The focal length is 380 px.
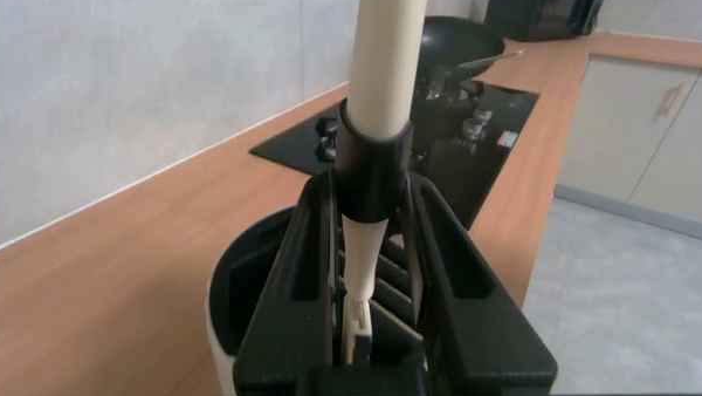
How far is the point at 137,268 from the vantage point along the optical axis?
0.426 m

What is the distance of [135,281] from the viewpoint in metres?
0.409

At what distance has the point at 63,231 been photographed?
467 millimetres

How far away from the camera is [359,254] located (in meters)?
0.125

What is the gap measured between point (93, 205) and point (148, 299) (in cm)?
21.2

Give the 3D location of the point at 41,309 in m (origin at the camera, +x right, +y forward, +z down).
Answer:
(-0.317, 0.372, 0.114)

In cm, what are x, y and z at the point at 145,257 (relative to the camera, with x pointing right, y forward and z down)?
(-24.4, 44.0, 7.0)

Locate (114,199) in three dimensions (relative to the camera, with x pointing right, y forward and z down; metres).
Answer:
(-0.333, 0.519, 0.002)

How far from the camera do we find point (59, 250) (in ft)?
1.452

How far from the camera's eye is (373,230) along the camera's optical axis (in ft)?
0.391

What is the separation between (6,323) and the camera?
0.358 meters

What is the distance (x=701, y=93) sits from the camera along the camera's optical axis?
126.4 centimetres

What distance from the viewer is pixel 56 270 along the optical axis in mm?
417
